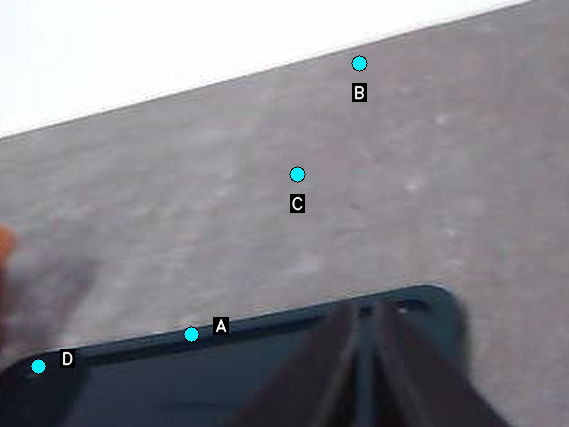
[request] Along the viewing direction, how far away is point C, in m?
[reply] 0.576
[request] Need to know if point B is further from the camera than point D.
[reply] yes
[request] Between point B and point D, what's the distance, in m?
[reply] 0.378
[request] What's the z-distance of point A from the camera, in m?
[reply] 0.453
